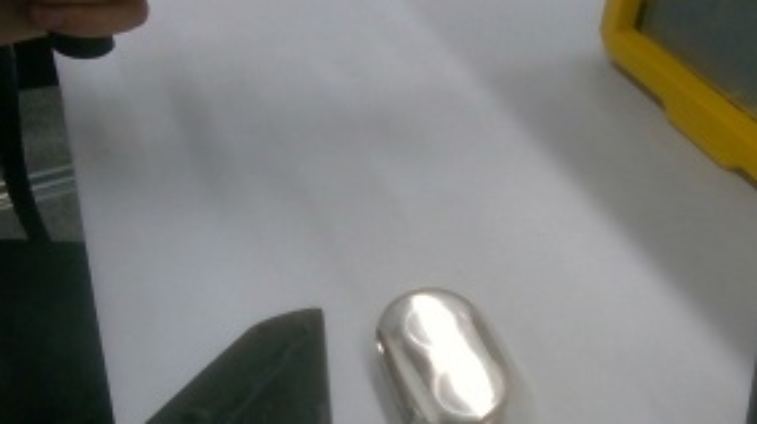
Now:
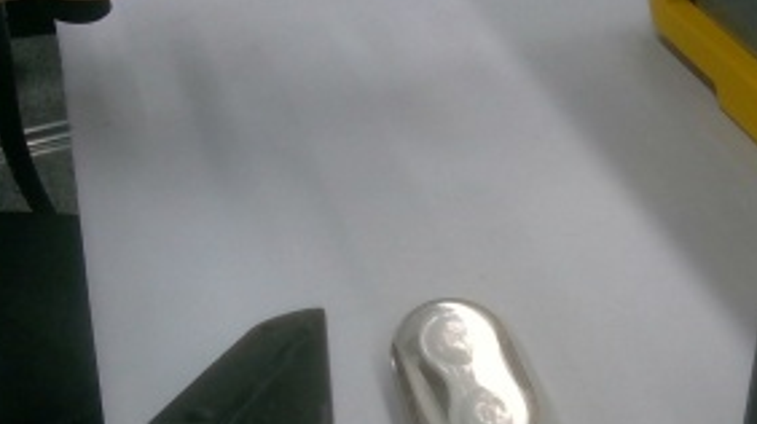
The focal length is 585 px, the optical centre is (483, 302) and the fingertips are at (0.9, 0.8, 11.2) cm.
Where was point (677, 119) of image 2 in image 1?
[630, 132]
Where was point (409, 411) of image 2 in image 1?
[394, 388]
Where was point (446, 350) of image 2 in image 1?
[427, 333]
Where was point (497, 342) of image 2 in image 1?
[473, 325]
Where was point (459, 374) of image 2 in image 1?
[439, 354]
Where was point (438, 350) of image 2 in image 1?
[420, 333]
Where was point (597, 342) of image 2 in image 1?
[564, 325]
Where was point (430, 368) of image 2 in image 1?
[413, 350]
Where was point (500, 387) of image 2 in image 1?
[477, 363]
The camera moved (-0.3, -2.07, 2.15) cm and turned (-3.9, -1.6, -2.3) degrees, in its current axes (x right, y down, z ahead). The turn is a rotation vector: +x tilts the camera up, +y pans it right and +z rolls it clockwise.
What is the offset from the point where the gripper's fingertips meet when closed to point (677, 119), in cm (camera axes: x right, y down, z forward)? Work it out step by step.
Same point in image 1: (630, 132)
Lens distortion: small
Without the rotation = (630, 132) rotated by (3.9, 1.6, 2.3) degrees = (659, 93)
Parallax in y = 93 − 119 = -26 px
Pixels from centre = 93 − 302 = -209 px
Depth = (focal length × move down − pixels from centre × move ahead) ÷ parallax = (585 × (-2.07) − (-209) × 2.15) ÷ (-26) = (-1210.95 − (-449.35)) ÷ (-26) = -761.6 ÷ (-26) = 29.3 cm
Right of the camera = (x − centre x) × depth ÷ focal length = (677 − 483) × 29.3 ÷ 585 = 9.7 cm
Down from the camera = (y − centre y) × depth ÷ focal length = (119 − 302) × 29.3 ÷ 585 = -9.2 cm
Offset = (right, down, depth) − fingertips = (9.7, -9.2, 29.3) − (0.9, 0.8, 11.2) = (8.8, -10.0, 18.1) cm
Between the fingers? no
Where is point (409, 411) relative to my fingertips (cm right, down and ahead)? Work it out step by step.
Same point in image 1: (394, 388)
Lens distortion: small
Without the rotation = (394, 388) rotated by (3.9, 1.6, 2.3) degrees = (409, 344)
Parallax in y = 344 − 411 = -67 px
Pixels from centre = 344 − 302 = 42 px
Depth = (focal length × move down − pixels from centre × move ahead) ÷ parallax = (585 × (-2.07) − 42 × 2.15) ÷ (-67) = (-1210.95 − 90.3) ÷ (-67) = -1301.25 ÷ (-67) = 19.4 cm
Right of the camera = (x − centre x) × depth ÷ focal length = (409 − 483) × 19.4 ÷ 585 = -2.5 cm
Down from the camera = (y − centre y) × depth ÷ focal length = (411 − 302) × 19.4 ÷ 585 = 3.6 cm
Offset = (right, down, depth) − fingertips = (-2.5, 3.6, 19.4) − (0.9, 0.8, 11.2) = (-3.4, 2.8, 8.2) cm
Between the fingers? no
